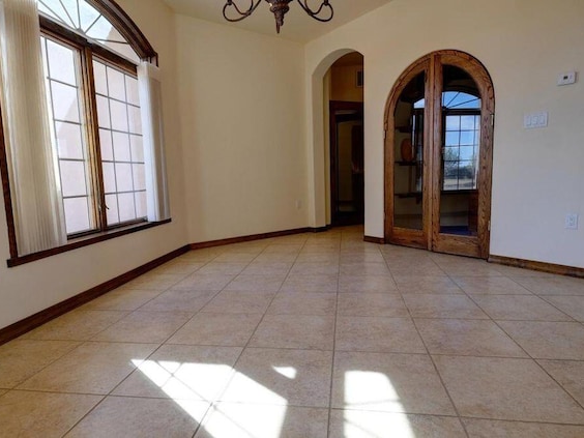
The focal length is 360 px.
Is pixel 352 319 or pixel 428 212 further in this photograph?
pixel 428 212

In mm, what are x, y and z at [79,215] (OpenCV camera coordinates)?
(-1817, -26, 3055)

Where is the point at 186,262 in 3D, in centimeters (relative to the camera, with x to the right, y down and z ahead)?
(-120, 50, 409)

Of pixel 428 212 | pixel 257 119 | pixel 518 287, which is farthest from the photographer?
pixel 257 119

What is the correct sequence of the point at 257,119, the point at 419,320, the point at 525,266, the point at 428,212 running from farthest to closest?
the point at 257,119 > the point at 428,212 > the point at 525,266 > the point at 419,320

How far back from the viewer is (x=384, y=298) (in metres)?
2.74

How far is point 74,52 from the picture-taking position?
2.99 meters

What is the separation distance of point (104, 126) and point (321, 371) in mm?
2957

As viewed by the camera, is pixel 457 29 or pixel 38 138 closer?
pixel 38 138

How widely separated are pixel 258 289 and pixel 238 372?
1293 millimetres

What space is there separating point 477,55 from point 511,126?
0.81 meters

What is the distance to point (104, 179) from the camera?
3323mm

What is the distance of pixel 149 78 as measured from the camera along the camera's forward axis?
3678 mm

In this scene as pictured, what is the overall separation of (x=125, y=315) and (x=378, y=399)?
6.13ft

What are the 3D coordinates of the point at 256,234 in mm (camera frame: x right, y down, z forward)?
(-527, 230, 5291)

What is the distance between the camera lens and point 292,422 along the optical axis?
1.41 metres

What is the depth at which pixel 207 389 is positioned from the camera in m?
1.64

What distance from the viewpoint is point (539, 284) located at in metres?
2.96

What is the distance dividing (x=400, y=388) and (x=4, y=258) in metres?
2.35

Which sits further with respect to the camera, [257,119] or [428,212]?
[257,119]

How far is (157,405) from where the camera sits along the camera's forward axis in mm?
1539

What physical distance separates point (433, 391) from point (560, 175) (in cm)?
260

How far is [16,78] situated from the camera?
86.8 inches
